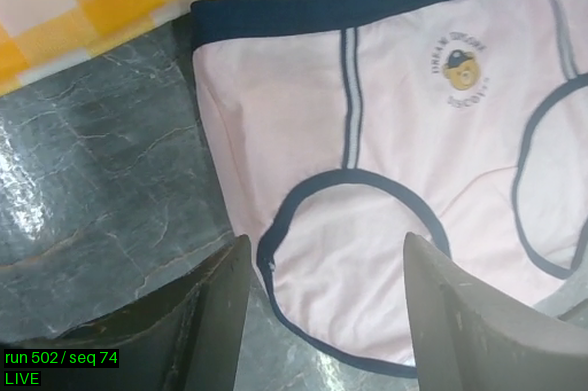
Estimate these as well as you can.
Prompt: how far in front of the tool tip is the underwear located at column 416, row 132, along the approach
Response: Approx. 9.7cm.

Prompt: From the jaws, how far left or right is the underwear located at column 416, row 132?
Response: Roughly 4.7cm to the right for the underwear located at column 416, row 132.

